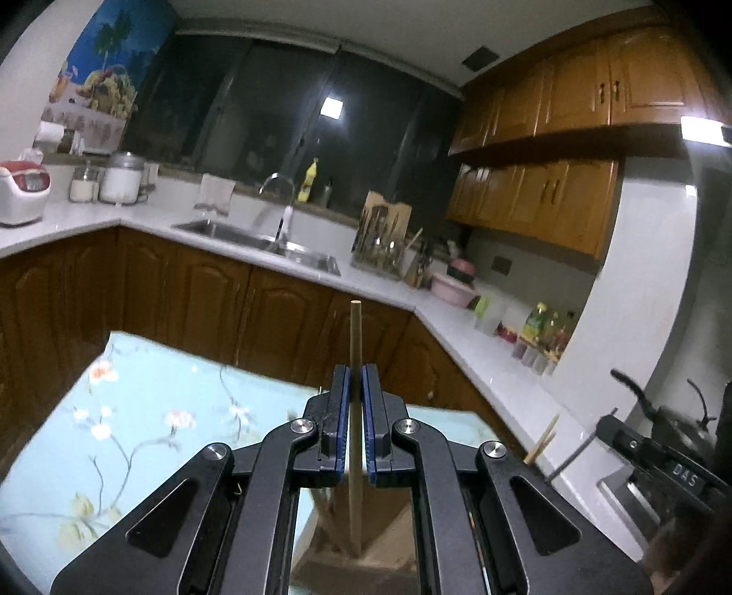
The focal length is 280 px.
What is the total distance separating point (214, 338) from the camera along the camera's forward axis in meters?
1.168

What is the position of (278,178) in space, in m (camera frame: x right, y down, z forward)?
(-0.424, -0.699, 1.471)

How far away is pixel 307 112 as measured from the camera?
152.4 centimetres

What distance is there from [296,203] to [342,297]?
2.297 ft

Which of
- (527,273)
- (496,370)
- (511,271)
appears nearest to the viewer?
(496,370)

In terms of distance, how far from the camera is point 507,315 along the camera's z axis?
52.71 inches

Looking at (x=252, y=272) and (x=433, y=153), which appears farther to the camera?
(x=433, y=153)

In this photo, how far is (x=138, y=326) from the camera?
1097 millimetres

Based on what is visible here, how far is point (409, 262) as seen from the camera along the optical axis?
5.547 feet

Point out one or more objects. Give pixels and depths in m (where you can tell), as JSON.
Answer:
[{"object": "floral tablecloth", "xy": [137, 411], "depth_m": 0.282}, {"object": "sink", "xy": [256, 238]}, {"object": "L-shaped white counter", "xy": [480, 348]}, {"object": "brown wooden holder", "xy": [356, 543]}, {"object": "pink pot", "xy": [453, 283], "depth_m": 1.514}, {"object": "wooden chopstick", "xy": [356, 333]}]

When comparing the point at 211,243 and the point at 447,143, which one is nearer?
the point at 211,243

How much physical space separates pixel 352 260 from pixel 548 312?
3.531 ft

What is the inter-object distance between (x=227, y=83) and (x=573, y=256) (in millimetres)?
2213

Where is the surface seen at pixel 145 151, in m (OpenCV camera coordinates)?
(-1.460, -1.051, 1.383)

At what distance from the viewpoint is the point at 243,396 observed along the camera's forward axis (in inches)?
16.32

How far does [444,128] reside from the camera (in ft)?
5.412

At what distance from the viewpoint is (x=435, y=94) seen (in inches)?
61.36

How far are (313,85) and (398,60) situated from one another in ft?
2.054
